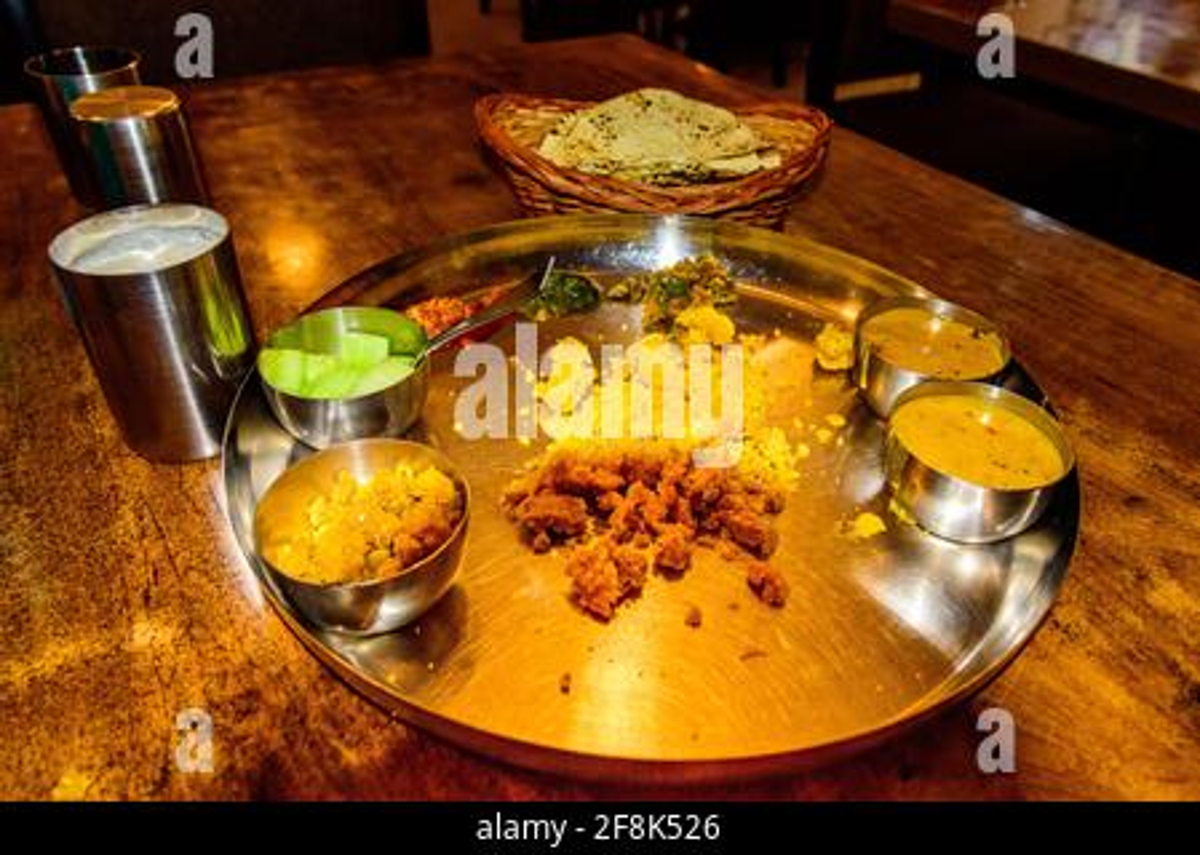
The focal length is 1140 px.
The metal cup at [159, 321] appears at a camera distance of 0.458 metres.
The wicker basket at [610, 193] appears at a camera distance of 0.597 metres.
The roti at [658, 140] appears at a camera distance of 0.661 metres.
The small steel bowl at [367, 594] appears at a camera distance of 0.390 metres.
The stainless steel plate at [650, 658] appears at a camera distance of 0.409 metres.
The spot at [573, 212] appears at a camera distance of 0.622 metres.
